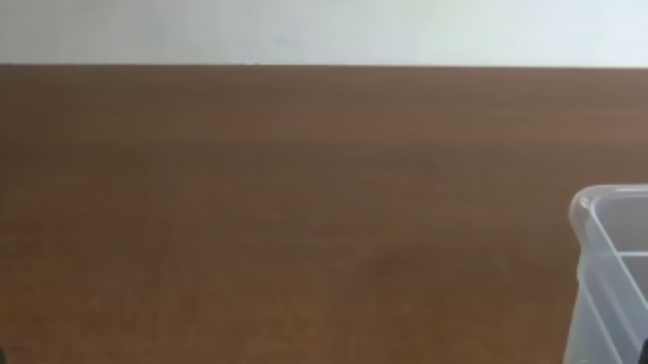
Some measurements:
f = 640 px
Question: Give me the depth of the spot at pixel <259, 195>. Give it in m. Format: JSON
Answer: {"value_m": 0.438}

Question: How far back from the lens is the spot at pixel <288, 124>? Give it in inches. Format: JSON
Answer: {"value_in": 20.6}

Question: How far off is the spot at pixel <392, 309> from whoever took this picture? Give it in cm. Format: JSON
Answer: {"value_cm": 34.7}

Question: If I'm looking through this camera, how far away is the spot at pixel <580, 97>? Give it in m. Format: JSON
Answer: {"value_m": 0.565}

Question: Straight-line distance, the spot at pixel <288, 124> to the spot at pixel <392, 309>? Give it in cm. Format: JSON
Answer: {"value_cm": 22.0}

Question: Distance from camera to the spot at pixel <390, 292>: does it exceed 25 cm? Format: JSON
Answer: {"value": true}

